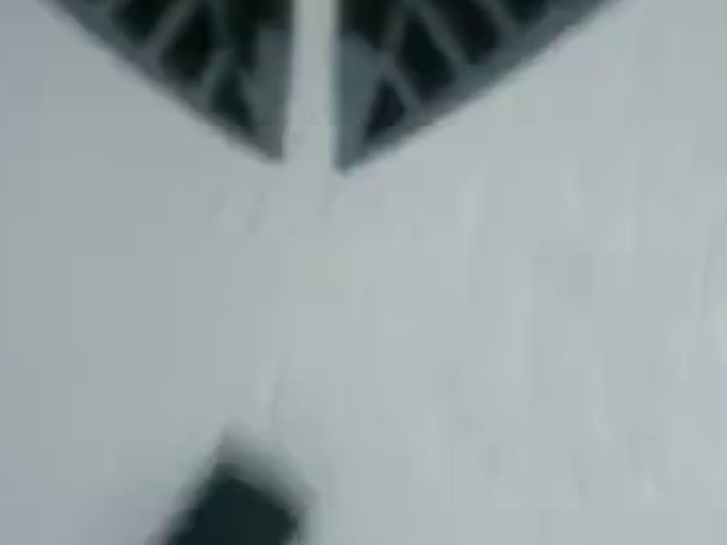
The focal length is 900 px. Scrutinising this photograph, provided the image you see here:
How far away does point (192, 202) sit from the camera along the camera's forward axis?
0.949 ft

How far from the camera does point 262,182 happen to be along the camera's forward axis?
0.948 ft

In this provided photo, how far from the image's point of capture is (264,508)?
281 mm

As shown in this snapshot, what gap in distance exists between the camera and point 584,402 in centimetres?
28.5

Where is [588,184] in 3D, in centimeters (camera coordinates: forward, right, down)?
(28.6, 7.2, -2.8)

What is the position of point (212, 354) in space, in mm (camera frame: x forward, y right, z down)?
(289, -47, 26)

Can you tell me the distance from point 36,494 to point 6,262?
0.238ft

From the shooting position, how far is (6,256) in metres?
0.291

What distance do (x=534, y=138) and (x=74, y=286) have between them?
0.497 feet

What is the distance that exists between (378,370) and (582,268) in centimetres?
7.4

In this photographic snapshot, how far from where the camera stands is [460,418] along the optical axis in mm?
286

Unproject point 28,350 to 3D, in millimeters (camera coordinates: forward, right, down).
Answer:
(290, -103, 24)

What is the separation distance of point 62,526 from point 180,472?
4.0 centimetres

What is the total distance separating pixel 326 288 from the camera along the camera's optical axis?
288 mm

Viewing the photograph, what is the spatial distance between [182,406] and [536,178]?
0.438 ft

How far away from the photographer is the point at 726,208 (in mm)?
285

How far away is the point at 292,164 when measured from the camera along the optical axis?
0.948 feet

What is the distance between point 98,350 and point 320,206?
82 mm
